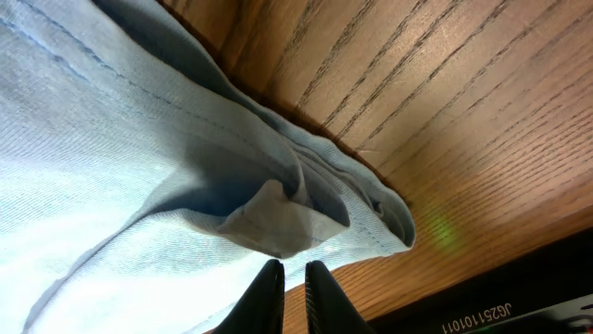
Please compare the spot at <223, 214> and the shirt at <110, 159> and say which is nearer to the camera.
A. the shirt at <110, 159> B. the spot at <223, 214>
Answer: A
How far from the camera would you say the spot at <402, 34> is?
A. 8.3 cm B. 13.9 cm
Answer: A
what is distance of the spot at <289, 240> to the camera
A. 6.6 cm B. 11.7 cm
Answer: B
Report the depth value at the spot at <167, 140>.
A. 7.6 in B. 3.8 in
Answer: B
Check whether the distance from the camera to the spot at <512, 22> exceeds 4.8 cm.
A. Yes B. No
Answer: A
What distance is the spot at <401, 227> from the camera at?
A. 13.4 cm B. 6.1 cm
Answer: A
